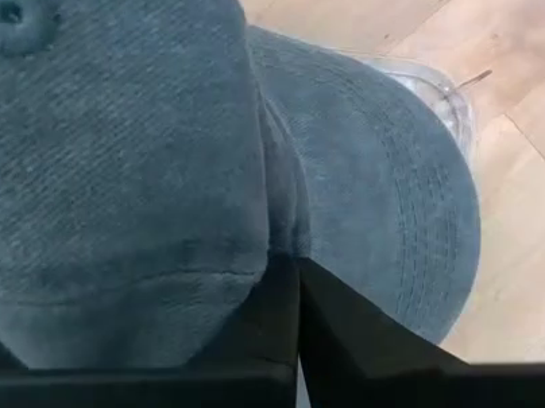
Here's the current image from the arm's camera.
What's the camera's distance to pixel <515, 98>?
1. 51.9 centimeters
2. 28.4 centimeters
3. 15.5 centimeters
3
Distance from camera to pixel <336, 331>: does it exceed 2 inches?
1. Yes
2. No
1
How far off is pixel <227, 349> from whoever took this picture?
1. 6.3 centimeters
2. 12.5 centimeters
1
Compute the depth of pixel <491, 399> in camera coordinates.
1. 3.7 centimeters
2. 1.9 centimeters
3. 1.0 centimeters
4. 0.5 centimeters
1
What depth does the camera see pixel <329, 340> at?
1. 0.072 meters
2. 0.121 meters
1
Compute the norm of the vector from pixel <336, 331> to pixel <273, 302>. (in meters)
0.014 meters
